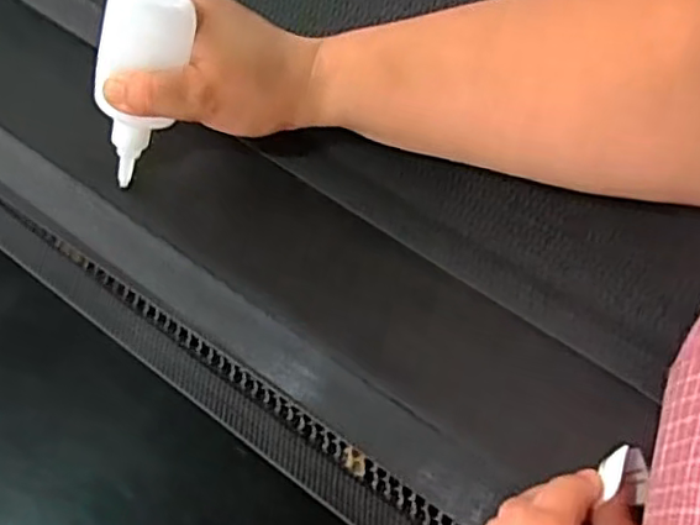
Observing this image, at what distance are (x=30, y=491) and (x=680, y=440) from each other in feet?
1.051

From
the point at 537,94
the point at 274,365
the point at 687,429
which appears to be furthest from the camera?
the point at 274,365

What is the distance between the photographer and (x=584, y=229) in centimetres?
42.2

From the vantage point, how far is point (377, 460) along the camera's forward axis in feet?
1.340

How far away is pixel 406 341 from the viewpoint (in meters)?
0.416

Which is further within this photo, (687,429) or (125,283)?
(125,283)

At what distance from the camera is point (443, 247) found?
431 millimetres

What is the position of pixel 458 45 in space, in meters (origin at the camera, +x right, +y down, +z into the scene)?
(0.053, -0.107, 0.377)

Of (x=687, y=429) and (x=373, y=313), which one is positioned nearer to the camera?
(x=687, y=429)

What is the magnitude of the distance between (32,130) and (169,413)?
0.647ft

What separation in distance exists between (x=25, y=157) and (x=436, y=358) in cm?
27.9

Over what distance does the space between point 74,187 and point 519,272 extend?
0.267 meters

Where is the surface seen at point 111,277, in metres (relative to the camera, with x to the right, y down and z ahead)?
(-0.144, 0.009, 0.437)

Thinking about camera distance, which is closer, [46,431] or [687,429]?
[687,429]

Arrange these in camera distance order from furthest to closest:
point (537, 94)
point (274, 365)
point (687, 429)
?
1. point (274, 365)
2. point (537, 94)
3. point (687, 429)

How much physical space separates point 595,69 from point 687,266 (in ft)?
0.381

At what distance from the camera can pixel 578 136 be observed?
38.4cm

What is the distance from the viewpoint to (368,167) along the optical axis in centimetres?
44.2

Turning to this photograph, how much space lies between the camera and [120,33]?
0.363m

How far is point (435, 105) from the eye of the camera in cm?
38.7

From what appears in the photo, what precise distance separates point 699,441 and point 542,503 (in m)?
0.089

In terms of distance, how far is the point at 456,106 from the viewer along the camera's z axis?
38.6cm

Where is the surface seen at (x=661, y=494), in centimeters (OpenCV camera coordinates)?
(11.0, 8.3, 28.9)
